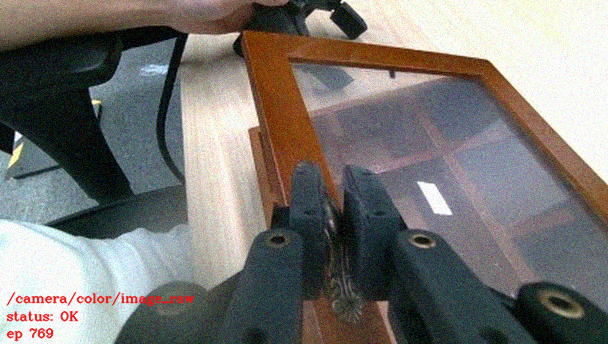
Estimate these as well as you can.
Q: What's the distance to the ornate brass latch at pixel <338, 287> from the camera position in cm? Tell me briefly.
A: Looks like 9.3 centimeters.
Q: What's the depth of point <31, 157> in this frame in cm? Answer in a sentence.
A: Its depth is about 119.5 centimeters.
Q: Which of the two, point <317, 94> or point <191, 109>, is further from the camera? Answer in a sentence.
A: I think point <191, 109>.
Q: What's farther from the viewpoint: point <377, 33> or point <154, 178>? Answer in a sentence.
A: The more distant is point <154, 178>.
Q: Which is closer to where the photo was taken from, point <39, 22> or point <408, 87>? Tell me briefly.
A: Point <408, 87>, it seems.
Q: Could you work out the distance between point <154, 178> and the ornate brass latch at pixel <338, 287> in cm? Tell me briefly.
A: Close to 114.9 centimeters.
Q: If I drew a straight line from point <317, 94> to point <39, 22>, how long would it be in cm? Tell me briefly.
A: Straight line: 28.6 centimeters.
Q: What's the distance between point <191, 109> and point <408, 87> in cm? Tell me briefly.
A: ~22.6 centimeters
